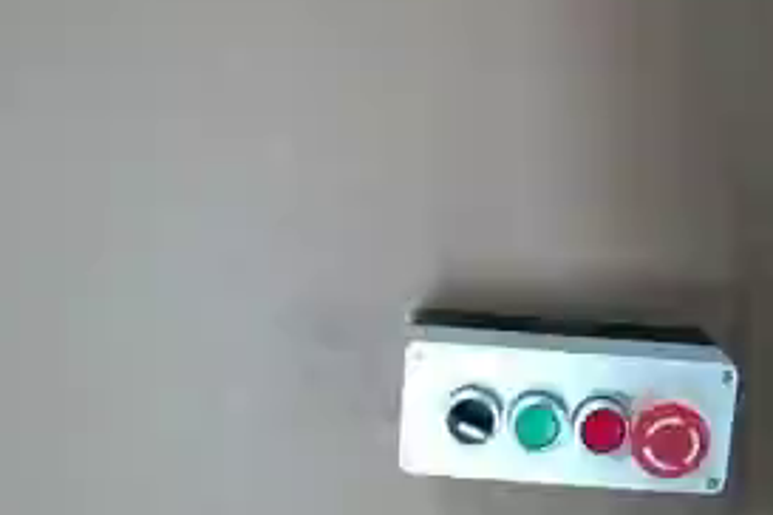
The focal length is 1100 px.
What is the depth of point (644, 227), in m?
0.61
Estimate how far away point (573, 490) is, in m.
0.64
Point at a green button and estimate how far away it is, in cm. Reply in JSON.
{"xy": [539, 420], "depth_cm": 55.2}
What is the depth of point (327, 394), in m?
0.63
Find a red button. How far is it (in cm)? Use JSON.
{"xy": [672, 440], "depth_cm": 54.4}
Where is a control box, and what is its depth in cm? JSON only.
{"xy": [601, 406], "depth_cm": 55.3}
